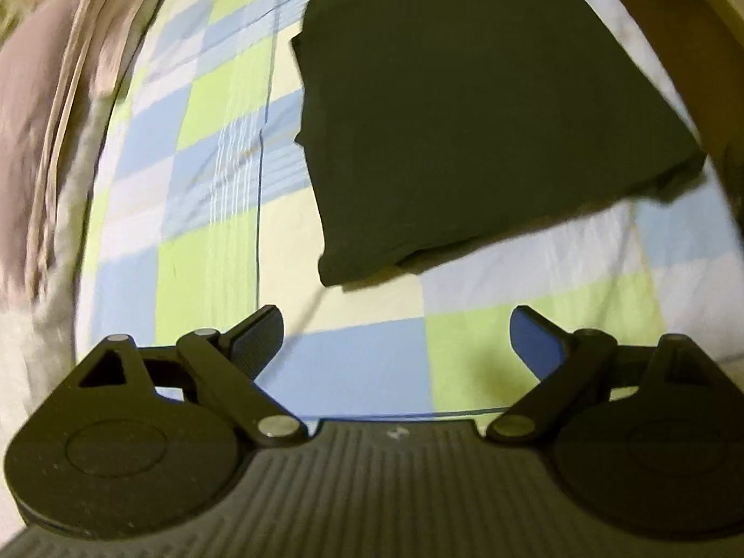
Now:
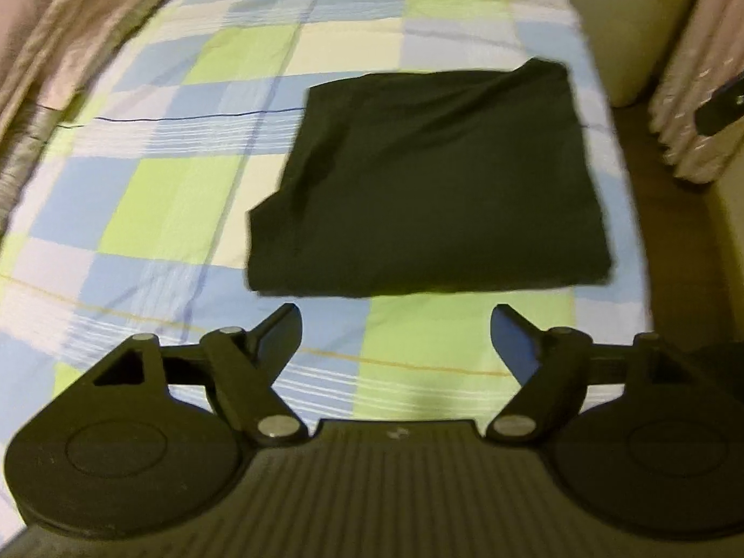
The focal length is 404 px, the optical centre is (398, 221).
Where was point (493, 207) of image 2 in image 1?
out of view
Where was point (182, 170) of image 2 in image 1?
[228, 65]
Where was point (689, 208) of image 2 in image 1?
[688, 3]
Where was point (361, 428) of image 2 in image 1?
on the gripper
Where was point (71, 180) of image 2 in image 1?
[139, 130]
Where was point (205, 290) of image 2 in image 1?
[269, 117]
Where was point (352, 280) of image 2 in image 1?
[372, 48]
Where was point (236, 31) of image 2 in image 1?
out of view
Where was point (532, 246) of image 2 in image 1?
out of view
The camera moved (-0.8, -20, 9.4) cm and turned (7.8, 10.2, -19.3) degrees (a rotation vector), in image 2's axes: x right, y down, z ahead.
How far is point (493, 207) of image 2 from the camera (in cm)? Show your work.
Same point in image 1: out of view, so can't triangulate
Depth by eye ≈ 37.6 cm
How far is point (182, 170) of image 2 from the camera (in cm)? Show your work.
Same point in image 1: (228, 65)
Lens distortion: too large to triangulate
Depth by eye ≈ 46.0 cm
